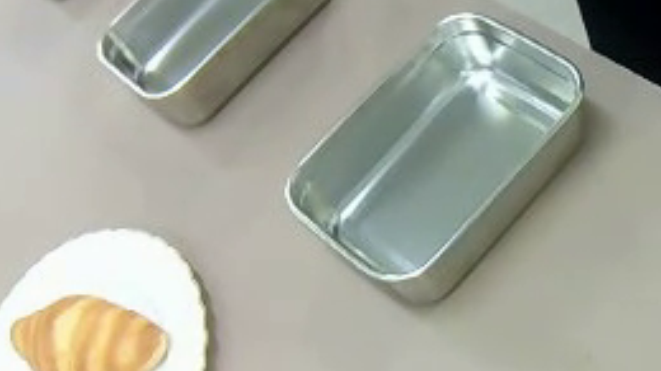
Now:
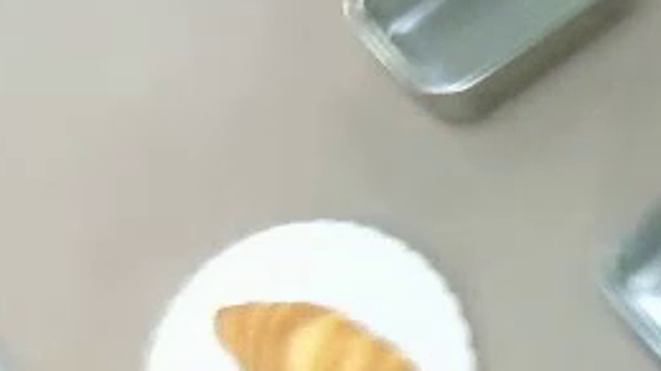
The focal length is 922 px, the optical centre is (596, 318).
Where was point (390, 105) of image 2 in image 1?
[143, 131]
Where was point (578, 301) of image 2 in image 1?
[297, 245]
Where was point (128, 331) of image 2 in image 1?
out of view
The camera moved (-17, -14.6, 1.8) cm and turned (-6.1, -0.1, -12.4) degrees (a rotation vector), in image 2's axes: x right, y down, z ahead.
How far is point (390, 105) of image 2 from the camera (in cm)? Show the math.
Match in image 1: (143, 131)
Lens distortion: too large to triangulate
Depth by eye ~ 63.7 cm
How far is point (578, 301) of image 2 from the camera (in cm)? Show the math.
Match in image 1: (297, 245)
Lens distortion: too large to triangulate
Depth by eye ~ 58.1 cm
